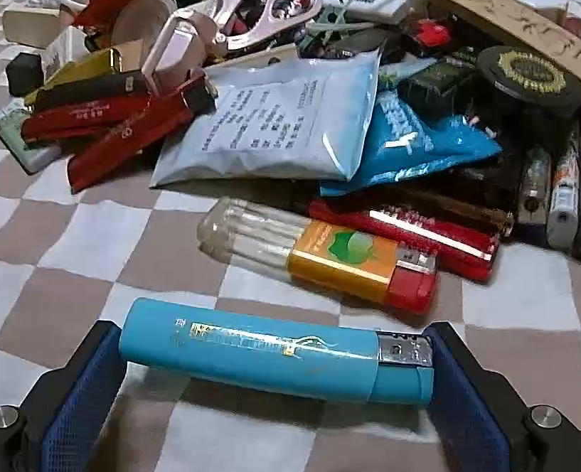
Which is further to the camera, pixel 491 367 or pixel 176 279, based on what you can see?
pixel 176 279

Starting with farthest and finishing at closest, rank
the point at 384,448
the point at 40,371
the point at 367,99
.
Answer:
the point at 367,99 > the point at 40,371 > the point at 384,448

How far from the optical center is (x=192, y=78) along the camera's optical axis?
0.189m

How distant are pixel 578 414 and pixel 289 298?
9.6 centimetres

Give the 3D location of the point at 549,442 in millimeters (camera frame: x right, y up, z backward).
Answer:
(48, -39, -65)

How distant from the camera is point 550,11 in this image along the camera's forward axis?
0.645ft

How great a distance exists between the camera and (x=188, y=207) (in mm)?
171

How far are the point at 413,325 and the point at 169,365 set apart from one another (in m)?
0.071

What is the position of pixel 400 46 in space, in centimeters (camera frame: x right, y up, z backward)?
(6.0, 10.2, -21.8)

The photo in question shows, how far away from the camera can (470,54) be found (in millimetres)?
193

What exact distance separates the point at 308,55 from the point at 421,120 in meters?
0.088

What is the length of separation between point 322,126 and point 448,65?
7.0 centimetres

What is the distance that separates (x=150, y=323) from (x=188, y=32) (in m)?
0.157

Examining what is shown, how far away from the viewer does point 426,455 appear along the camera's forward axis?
0.324ft

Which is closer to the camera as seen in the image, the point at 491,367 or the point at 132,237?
the point at 491,367

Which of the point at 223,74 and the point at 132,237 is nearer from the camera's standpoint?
the point at 132,237

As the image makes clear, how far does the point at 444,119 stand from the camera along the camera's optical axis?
0.534ft

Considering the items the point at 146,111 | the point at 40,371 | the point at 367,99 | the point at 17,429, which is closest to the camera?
the point at 17,429

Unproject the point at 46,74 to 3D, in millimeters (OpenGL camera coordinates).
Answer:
(-167, 109, -254)

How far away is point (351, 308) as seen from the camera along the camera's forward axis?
0.132 m

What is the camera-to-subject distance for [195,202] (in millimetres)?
172

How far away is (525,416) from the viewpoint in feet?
0.241
